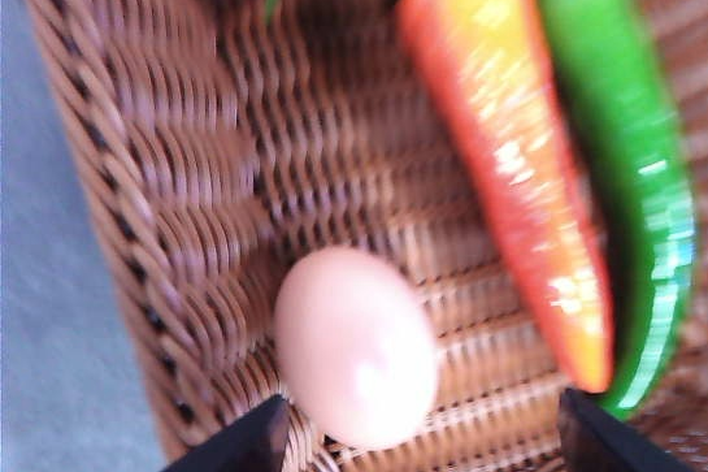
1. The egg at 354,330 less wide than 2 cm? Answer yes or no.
No
